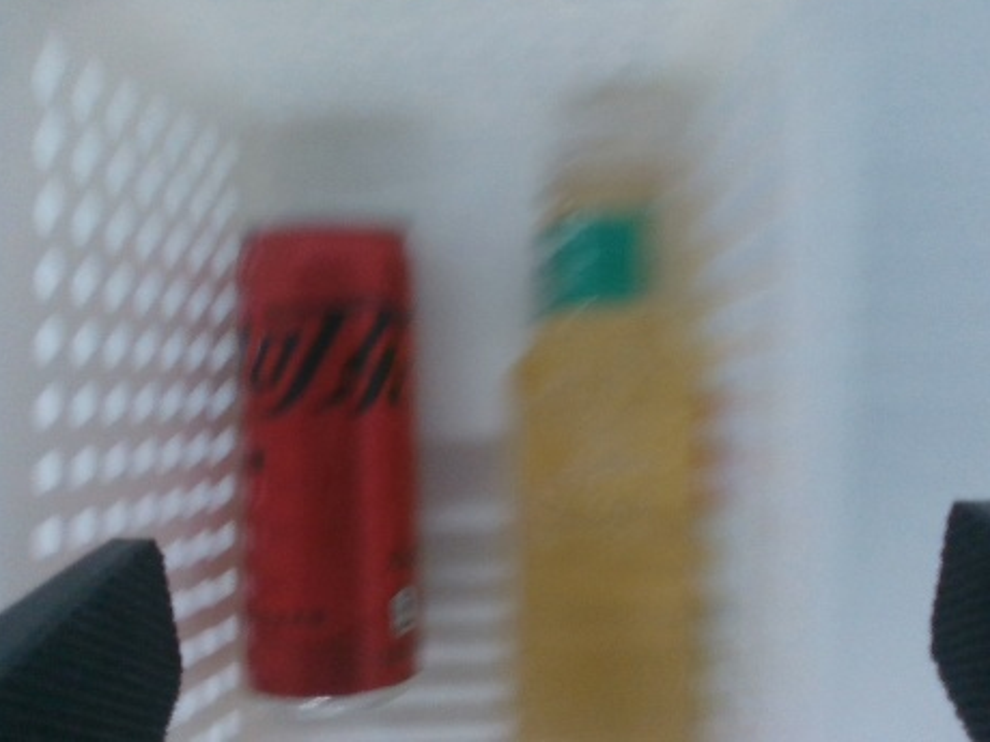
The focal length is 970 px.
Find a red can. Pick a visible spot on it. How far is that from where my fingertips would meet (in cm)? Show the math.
Where the fingertips would meet: pixel (550, 594), depth ≈ 11.9 cm
Red can: pixel (326, 269), depth ≈ 27.8 cm
Forward = object depth - fingertip depth = 27.8 - 11.9 = 15.9 cm
Right of the fingertips ≈ -5.9 cm
Down from the fingertips ≈ -5.5 cm
Straight-line distance = √(forward² + right² + down²) = √(15.9² + (-5.9)² + (-5.5)²) = 17.8 cm
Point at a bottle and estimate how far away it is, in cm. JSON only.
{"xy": [607, 375], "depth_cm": 27.8}
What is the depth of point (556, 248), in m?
0.294
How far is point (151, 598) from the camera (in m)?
0.098
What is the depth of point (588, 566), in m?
0.270
